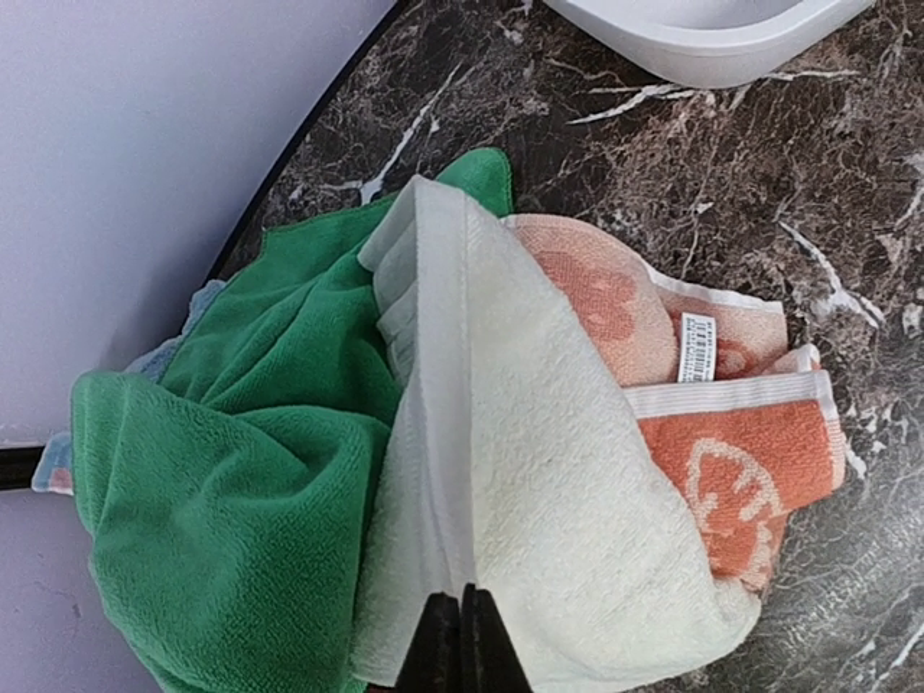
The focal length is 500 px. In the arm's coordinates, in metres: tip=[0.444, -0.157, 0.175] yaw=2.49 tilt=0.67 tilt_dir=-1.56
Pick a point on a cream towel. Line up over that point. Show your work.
Cream towel: pixel (521, 487)
Going straight down, the gripper lands at: (554, 526)
Error right in the picture ~ -0.012 m
Error up in the picture ~ 0.014 m
Picture right, in the arm's axes = (cos(yaw), sin(yaw)) = (cos(2.49), sin(2.49)) = (-0.795, 0.606)
Picture up, in the arm's axes = (-sin(yaw), cos(yaw)) = (-0.606, -0.795)
Move = error right * picture right + error up * picture up = -0.012 * (-0.795, 0.606) + 0.014 * (-0.606, -0.795) = (0.001, -0.018) m
Goal = tip + move = (0.444, -0.157) + (0.001, -0.018) = (0.445, -0.175) m
Length of the move = sqrt(0.001**2 + (-0.018)**2) = 0.018 m
Lined up to begin with (within 0.02 m)? 0.018 < 0.02, so yes
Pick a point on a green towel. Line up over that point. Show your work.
Green towel: pixel (225, 477)
Going straight down, the gripper lands at: (554, 526)
Error right in the picture ~ -0.084 m
Error up in the picture ~ 0.021 m
Picture right, in the arm's axes = (cos(yaw), sin(yaw)) = (cos(2.49), sin(2.49)) = (-0.795, 0.606)
Picture up, in the arm's axes = (-sin(yaw), cos(yaw)) = (-0.606, -0.795)
Move = error right * picture right + error up * picture up = -0.084 * (-0.795, 0.606) + 0.021 * (-0.606, -0.795) = (0.054, -0.068) m
Goal = tip + move = (0.444, -0.157) + (0.054, -0.068) = (0.498, -0.225) m
Length of the move = sqrt(0.054**2 + (-0.068)**2) = 0.087 m
Lined up to begin with (within 0.02 m)? 0.087 >= 0.02, so no
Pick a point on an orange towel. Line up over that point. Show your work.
Orange towel: pixel (748, 446)
Going straight down, the gripper lands at: (554, 526)
Error right in the picture ~ 0.069 m
Error up in the picture ~ 0.022 m
Picture right, in the arm's axes = (cos(yaw), sin(yaw)) = (cos(2.49), sin(2.49)) = (-0.795, 0.606)
Picture up, in the arm's axes = (-sin(yaw), cos(yaw)) = (-0.606, -0.795)
Move = error right * picture right + error up * picture up = 0.069 * (-0.795, 0.606) + 0.022 * (-0.606, -0.795) = (-0.068, 0.024) m
Goal = tip + move = (0.444, -0.157) + (-0.068, 0.024) = (0.376, -0.133) m
Length of the move = sqrt((-0.068)**2 + 0.024**2) = 0.072 m
Lined up to begin with (within 0.02 m)? 0.072 >= 0.02, so no
